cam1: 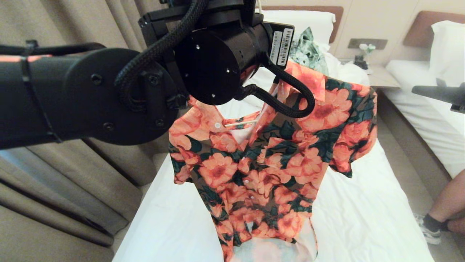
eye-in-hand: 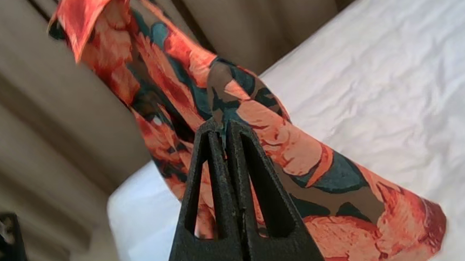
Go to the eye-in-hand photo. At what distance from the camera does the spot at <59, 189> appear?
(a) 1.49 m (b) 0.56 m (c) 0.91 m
(a) 1.49 m
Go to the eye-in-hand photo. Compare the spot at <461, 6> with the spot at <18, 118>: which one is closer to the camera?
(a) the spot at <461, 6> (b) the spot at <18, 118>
(a) the spot at <461, 6>
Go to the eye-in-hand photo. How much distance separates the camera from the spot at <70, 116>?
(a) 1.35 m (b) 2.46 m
(a) 1.35 m
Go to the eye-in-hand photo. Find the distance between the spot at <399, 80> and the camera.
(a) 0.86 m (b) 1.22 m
(a) 0.86 m
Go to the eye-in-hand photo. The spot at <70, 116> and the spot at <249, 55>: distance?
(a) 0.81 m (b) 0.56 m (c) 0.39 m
(a) 0.81 m
